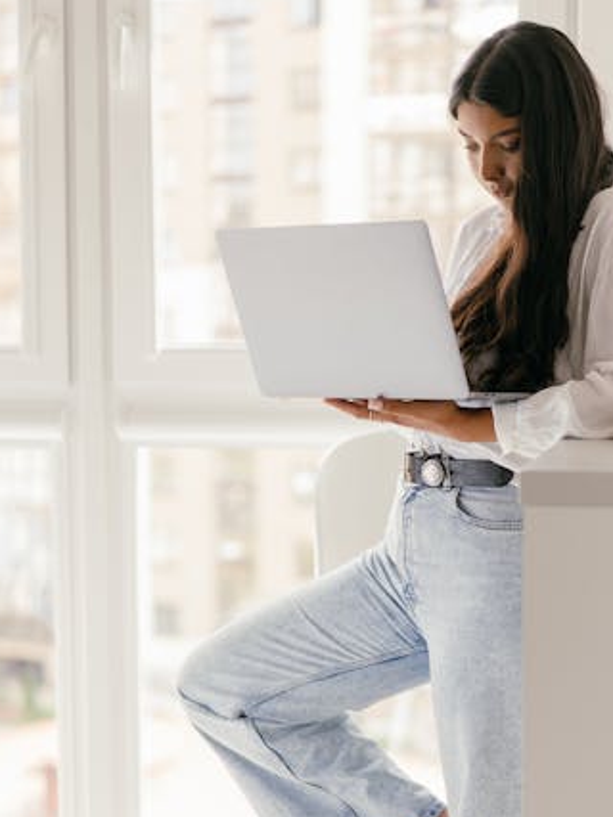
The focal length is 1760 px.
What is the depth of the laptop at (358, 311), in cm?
181.9
